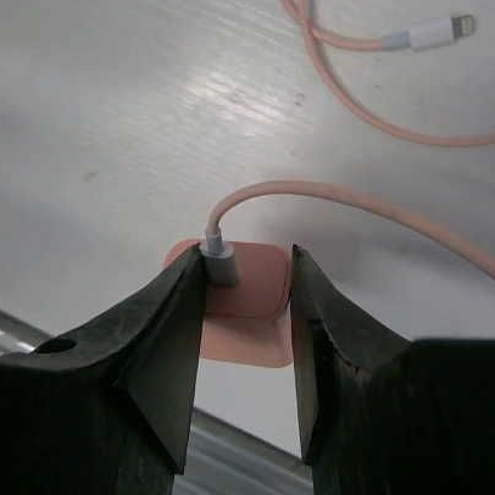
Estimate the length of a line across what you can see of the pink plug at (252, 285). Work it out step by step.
Physical size ≈ 4.3 cm
Edges: (245, 363), (257, 244)
Size in the image = √((257 - 245)² + (363 - 244)²) = 120 px
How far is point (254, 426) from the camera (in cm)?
25.7
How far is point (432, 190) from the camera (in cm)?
18.5
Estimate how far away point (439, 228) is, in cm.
19.0
